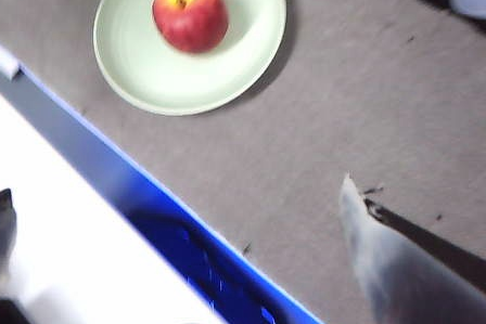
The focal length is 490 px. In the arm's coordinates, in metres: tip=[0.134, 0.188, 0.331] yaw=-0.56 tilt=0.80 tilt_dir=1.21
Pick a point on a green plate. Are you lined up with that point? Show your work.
Green plate: at (167, 81)
Where the gripper would land if it went straight down: (252, 283)
Offset right in the image ≈ -0.076 m
Offset up in the image ≈ 0.194 m
Image right, in the arm's axes = (cos(yaw), sin(yaw)) = (cos(-0.56), sin(-0.56)) = (0.847, -0.531)
Image up, in the arm's axes = (-sin(yaw), cos(yaw)) = (0.531, 0.847)
Move = offset right × image right + offset up × image up = -0.076 × (0.847, -0.531) + 0.194 × (0.531, 0.847) = (0.039, 0.205) m
New position = tip + move = (0.134, 0.188) + (0.039, 0.205) = (0.173, 0.393) m
Distance to move = √(0.039² + 0.205²) = 0.209 m
Lined up (within 0.02 m)? 0.209 ≥ 0.02, so no
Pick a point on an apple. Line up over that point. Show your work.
Apple: at (189, 11)
Where the gripper would land if it went straight down: (252, 283)
Offset right in the image ≈ -0.041 m
Offset up in the image ≈ 0.231 m
Image right, in the arm's axes = (cos(yaw), sin(yaw)) = (cos(-0.56), sin(-0.56)) = (0.847, -0.531)
Image up, in the arm's axes = (-sin(yaw), cos(yaw)) = (0.531, 0.847)
Move = offset right × image right + offset up × image up = -0.041 × (0.847, -0.531) + 0.231 × (0.531, 0.847) = (0.088, 0.217) m
New position = tip + move = (0.134, 0.188) + (0.088, 0.217) = (0.222, 0.405) m
Distance to move = √(0.088² + 0.217²) = 0.234 m
Lined up before the move (within 0.02 m)? 0.234 ≥ 0.02, so no
